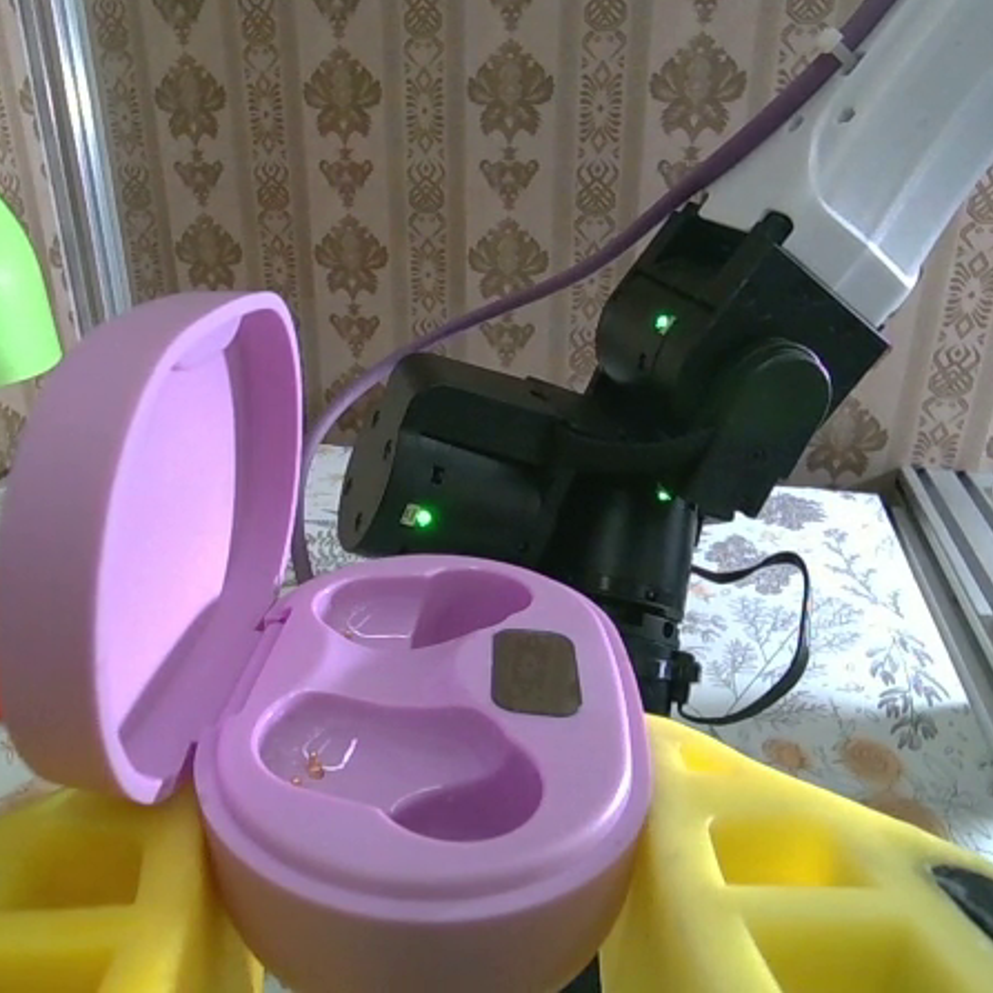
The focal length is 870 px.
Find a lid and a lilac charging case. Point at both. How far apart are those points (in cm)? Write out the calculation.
Lid: pixel (152, 487), depth ≈ 8.0 cm
Lilac charging case: pixel (423, 814), depth ≈ 7.1 cm
Gap in the image plane ≈ 3.6 cm
Depth gap = 8.0 - 7.1 = 0.9 cm
Total distance = √(gap in the image plane² + depth gap²) = √(3.6² + 0.9²) = 3.7 cm
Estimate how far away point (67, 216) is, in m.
0.799
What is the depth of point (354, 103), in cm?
71.6
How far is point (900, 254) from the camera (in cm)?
26.6
